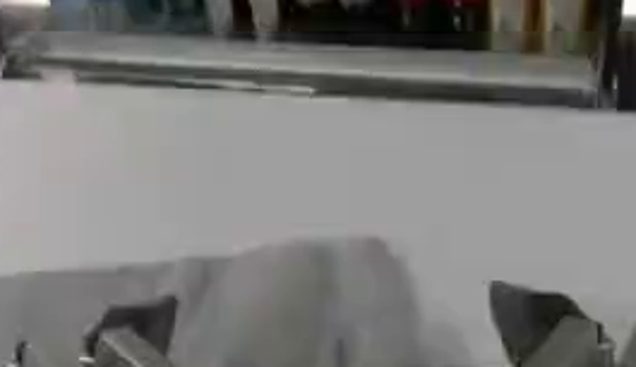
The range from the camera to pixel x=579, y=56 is 107.7 cm.
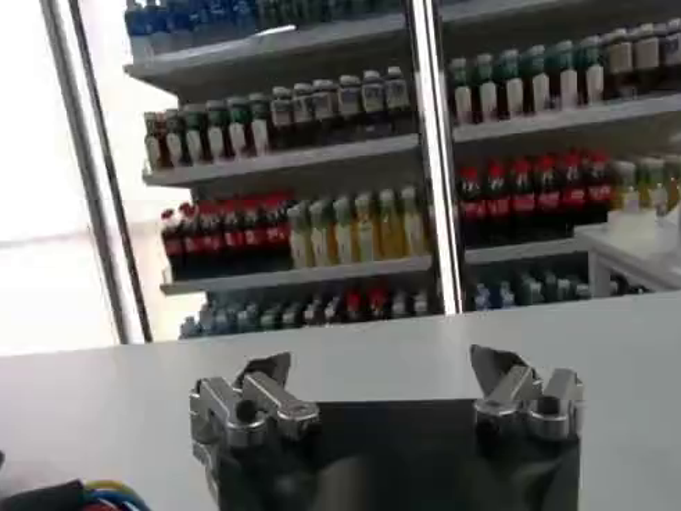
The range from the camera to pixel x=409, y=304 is 144.5 cm.
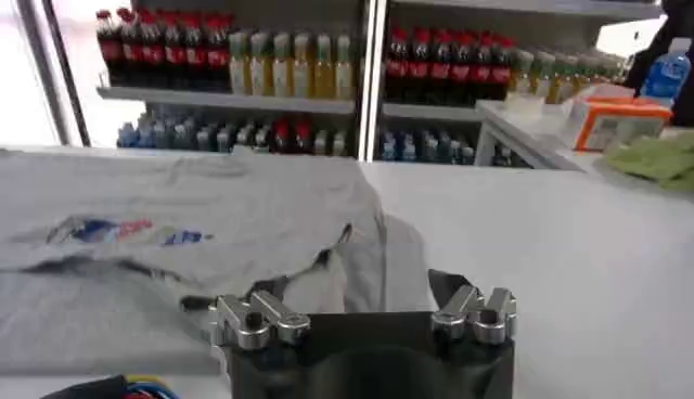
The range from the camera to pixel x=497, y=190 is 48.6 cm.
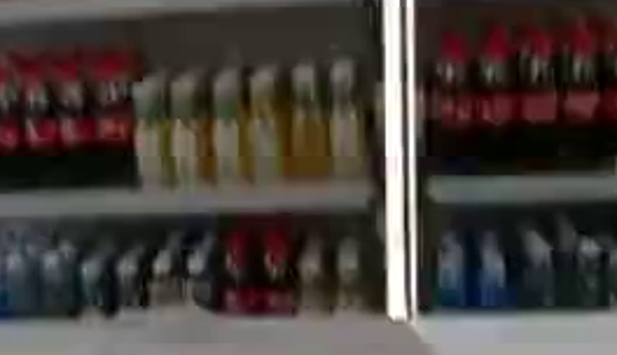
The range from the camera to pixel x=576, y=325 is 54.4 cm.
